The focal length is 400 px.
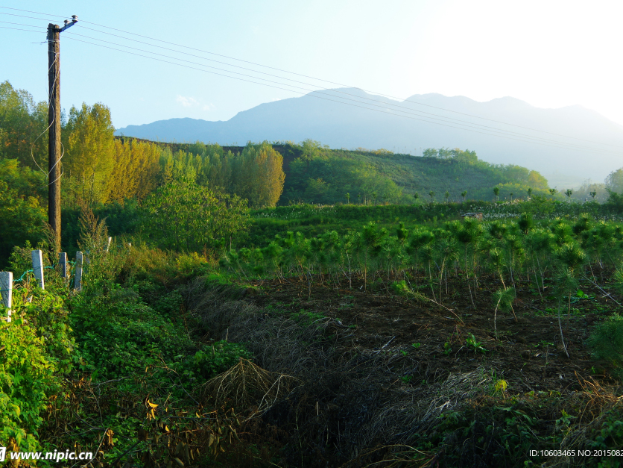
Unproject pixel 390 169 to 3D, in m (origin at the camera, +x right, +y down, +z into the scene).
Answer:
(12.03, -9.78, 60.75)

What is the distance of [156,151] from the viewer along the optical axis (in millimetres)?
40278

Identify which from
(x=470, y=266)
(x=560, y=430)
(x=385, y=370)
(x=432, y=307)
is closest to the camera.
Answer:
(x=560, y=430)

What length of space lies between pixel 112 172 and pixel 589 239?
3227cm

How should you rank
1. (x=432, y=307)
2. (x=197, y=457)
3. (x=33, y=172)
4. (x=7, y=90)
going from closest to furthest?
(x=197, y=457) < (x=432, y=307) < (x=33, y=172) < (x=7, y=90)

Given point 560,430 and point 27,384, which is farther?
point 27,384

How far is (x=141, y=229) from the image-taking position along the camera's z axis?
1822cm

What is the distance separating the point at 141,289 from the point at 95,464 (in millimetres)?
7381

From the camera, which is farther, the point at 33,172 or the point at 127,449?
the point at 33,172

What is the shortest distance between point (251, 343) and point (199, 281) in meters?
5.21

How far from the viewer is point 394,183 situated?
53880 millimetres

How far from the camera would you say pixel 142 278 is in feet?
38.8

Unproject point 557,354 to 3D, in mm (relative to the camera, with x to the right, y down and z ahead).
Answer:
(2779, 1352, 4462)

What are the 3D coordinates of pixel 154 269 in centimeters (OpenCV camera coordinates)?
(-491, 110, 1259)

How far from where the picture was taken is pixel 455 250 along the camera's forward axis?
25.5 ft

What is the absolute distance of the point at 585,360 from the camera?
4234 mm

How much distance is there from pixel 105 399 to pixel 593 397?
180 inches

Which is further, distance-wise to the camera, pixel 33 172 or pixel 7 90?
pixel 7 90

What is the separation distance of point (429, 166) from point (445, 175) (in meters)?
3.38

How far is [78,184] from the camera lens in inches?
1124

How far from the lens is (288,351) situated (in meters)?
5.63

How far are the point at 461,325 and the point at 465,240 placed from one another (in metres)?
2.35

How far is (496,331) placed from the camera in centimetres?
529
